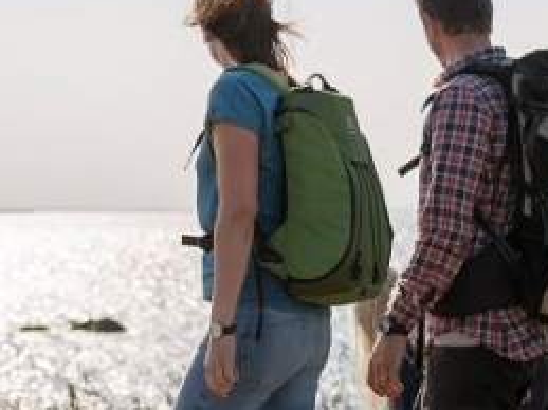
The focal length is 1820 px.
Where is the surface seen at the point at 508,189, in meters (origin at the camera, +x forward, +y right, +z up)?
(5.64, 0.73, 0.05)

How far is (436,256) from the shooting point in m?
5.53

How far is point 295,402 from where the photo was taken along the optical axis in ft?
19.5

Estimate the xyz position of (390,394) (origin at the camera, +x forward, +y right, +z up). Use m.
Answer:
(5.58, 0.36, -0.58)

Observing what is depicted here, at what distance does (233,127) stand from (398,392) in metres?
0.96

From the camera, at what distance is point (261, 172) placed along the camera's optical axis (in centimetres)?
577

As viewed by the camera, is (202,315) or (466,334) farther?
(202,315)

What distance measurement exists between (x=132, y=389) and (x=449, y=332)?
34.4 metres

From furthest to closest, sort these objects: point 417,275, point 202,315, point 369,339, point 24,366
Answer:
point 202,315 > point 24,366 > point 369,339 > point 417,275

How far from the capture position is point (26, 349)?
55.9 meters

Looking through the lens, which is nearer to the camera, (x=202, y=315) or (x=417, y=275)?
(x=417, y=275)

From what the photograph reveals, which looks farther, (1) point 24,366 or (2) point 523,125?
(1) point 24,366

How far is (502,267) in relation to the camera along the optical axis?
5584 mm

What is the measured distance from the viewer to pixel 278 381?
5771 mm

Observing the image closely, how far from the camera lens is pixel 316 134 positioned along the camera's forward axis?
5741mm

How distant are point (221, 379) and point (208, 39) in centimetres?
114

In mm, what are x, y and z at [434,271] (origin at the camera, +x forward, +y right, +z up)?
(5528, 489, -203)

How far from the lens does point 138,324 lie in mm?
68926

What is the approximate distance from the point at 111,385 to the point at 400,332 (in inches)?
1414

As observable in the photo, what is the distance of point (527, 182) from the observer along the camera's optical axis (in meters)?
5.56

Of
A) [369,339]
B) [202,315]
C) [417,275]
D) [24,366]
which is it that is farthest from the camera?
[202,315]

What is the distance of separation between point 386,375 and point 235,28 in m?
1.23

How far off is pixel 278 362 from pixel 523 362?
2.52 ft
